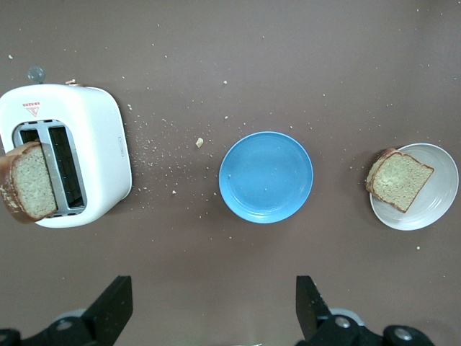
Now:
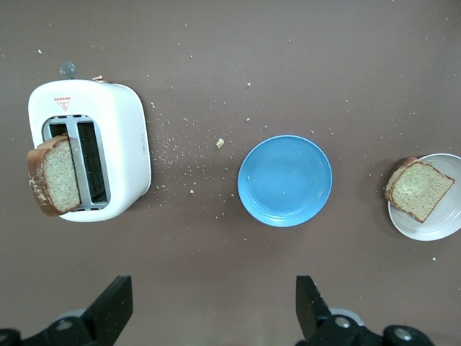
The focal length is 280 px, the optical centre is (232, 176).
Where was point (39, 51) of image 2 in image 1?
[10, 56]
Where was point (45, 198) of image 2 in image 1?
[16, 205]
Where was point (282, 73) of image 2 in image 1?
[257, 69]
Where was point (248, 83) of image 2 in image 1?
[225, 81]
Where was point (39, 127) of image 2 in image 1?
[9, 133]
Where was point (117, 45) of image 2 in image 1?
[90, 47]
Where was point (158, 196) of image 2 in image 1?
[140, 198]
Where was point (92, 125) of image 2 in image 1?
[64, 130]
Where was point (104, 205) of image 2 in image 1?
[81, 210]
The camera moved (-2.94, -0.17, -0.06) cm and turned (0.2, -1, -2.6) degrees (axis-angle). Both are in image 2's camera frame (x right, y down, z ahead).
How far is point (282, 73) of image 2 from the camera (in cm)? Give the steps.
Match in image 1: (257, 69)
Lens distortion: small
Corrected for the turn = (257, 69) rotated by (-0.2, 1, 2.6) degrees = (267, 71)
Shift in x = 267 - 282 = -15 px
Pixels from centre = 267 - 232 = 35 px
Depth = (focal length * move right - pixels from centre * move ahead) / shift = (280 * (-2.94) - 35 * (-0.06)) / (-15) = (-823.2 - (-2.1)) / (-15) = -821.1 / (-15) = 54.7 cm
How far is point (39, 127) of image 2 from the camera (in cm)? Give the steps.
Match in image 1: (9, 133)
Lens distortion: small
Corrected for the turn = (9, 133) rotated by (-0.2, 1, 2.6) degrees = (19, 125)
Shift in x = 19 - 39 = -20 px
Pixels from centre = 19 - 232 = -213 px
Depth = (focal length * move right - pixels from centre * move ahead) / shift = (280 * (-2.94) - (-213) * (-0.06)) / (-20) = (-823.2 - 12.78) / (-20) = -835.98 / (-20) = 41.8 cm
